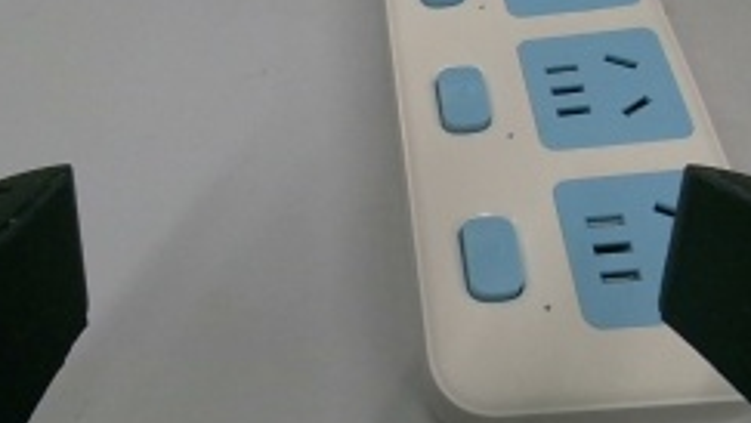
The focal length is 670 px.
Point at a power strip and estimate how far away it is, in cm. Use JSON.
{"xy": [557, 131], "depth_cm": 15.4}
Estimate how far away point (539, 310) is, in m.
0.14
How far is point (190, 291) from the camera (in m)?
0.18
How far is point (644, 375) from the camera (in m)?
0.13
